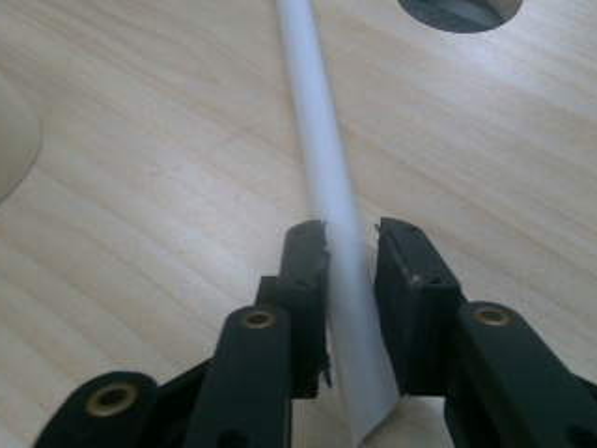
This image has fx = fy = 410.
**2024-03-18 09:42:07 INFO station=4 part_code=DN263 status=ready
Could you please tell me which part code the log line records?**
The log line records the part code DN263.

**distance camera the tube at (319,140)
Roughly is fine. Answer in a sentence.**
The camera sees the tube at (319,140) at a depth of 5 inches.

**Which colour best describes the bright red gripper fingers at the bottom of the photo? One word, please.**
Black

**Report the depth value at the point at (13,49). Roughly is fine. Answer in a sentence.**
Along the camera's viewing axis, the point at (13,49) is 6 inches out.

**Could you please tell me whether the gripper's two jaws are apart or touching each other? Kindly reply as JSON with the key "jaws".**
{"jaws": "apart"}

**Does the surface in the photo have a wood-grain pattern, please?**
Yes, it does.

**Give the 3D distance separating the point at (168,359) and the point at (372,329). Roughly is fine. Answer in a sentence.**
The straight-line distance between the point at (168,359) and the point at (372,329) is 2 inches.

